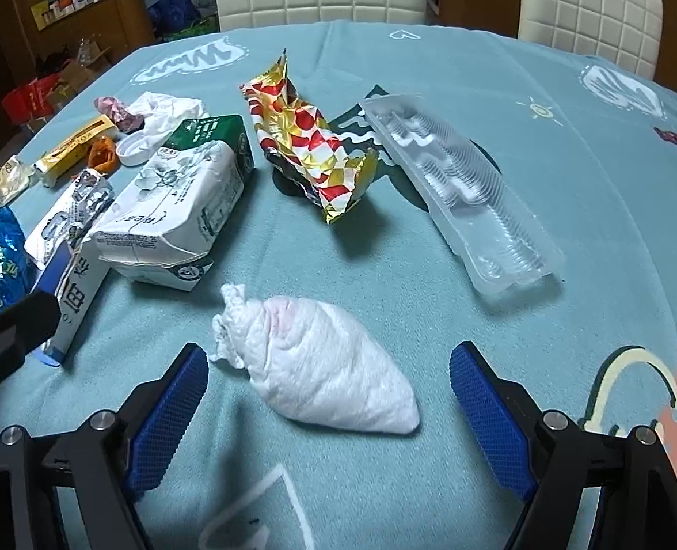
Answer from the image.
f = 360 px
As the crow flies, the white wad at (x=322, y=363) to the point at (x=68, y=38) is 107.2 inches.
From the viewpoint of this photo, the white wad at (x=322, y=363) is 4.6 inches away.
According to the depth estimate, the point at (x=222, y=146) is 6.9 inches from the camera.
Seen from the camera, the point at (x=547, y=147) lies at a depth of 9.2 inches.
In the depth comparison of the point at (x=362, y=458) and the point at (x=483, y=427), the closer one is the point at (x=483, y=427).
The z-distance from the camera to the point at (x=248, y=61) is 13.9 inches.
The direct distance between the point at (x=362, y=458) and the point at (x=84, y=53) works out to 98.4 inches.
